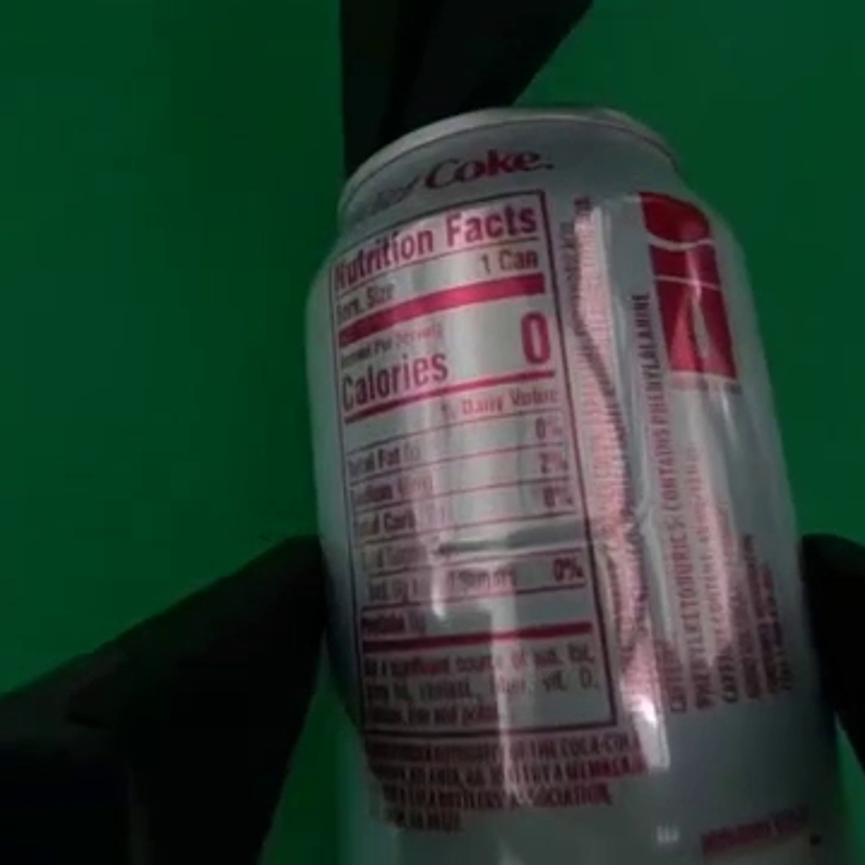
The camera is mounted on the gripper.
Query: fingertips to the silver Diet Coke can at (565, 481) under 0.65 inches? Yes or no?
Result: no
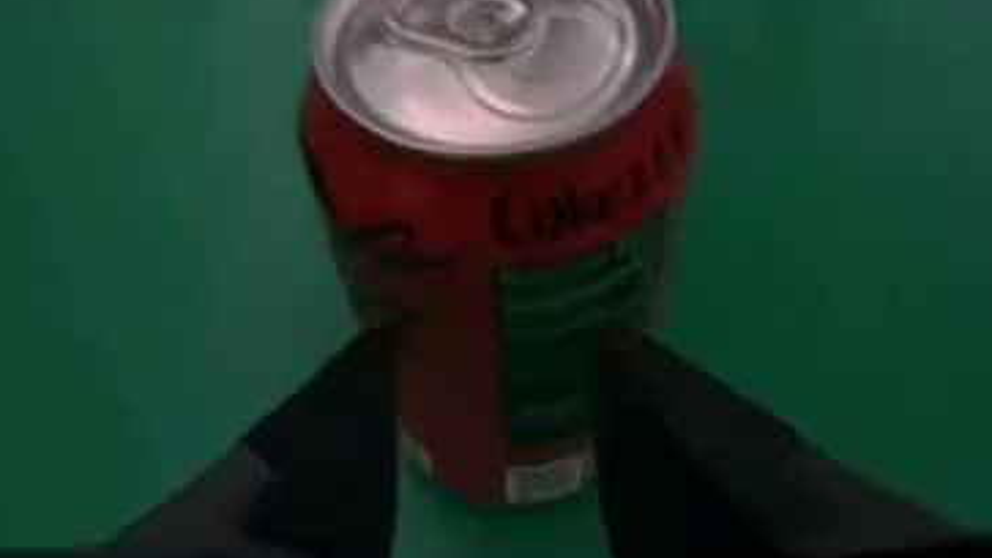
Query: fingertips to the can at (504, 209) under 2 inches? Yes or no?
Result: yes
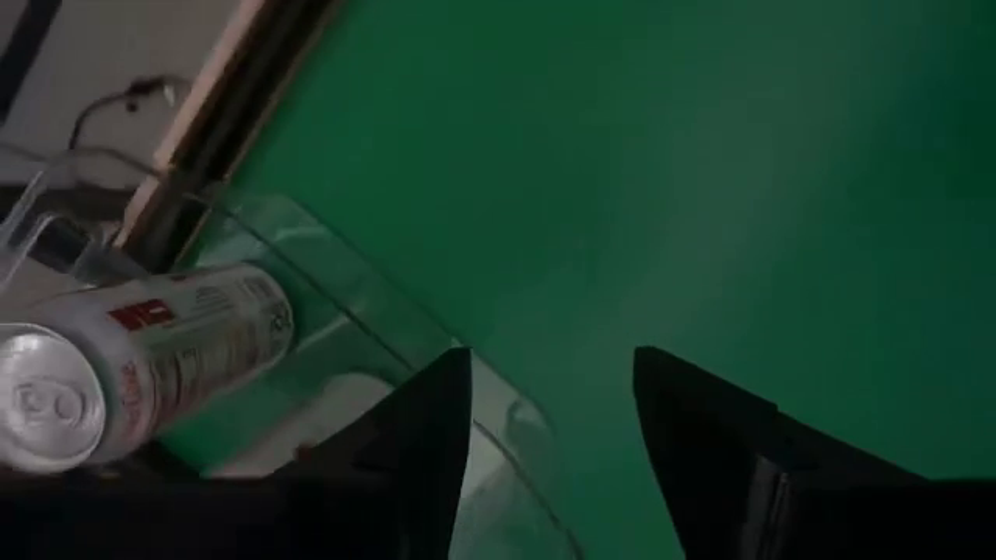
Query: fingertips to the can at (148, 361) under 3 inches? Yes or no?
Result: no
